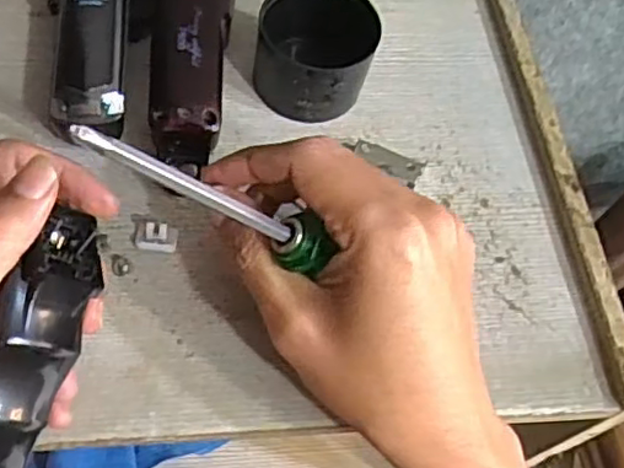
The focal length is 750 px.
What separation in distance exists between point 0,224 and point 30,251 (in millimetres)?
16

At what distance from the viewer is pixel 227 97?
0.402 metres

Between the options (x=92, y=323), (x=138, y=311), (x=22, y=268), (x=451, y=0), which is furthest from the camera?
(x=451, y=0)

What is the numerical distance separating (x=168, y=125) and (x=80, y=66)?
0.055 m

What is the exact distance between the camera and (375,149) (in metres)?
0.391

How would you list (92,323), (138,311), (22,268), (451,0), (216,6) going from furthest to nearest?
1. (451,0)
2. (216,6)
3. (138,311)
4. (92,323)
5. (22,268)

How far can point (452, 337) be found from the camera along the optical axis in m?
0.287

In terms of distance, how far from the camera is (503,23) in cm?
45.2

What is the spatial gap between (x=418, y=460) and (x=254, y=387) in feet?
0.265

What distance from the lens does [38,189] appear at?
262 mm

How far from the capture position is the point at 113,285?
34.3cm

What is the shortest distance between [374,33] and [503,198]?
4.22 inches

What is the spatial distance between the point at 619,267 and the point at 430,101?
1.558 ft

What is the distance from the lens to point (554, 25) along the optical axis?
62.8cm

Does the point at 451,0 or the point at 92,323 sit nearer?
the point at 92,323

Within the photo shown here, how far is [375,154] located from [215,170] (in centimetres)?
10.9

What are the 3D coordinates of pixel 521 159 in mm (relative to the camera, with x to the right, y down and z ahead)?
(110, -40, 412)

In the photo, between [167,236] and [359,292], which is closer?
[359,292]

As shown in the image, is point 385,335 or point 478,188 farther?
point 478,188

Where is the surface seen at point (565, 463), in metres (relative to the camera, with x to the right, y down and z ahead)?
(0.297, 0.272, 0.931)

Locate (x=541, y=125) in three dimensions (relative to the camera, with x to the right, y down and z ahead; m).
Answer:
(0.121, -0.058, 0.416)

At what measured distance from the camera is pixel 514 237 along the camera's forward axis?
0.390 meters

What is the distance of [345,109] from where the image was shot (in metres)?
0.405
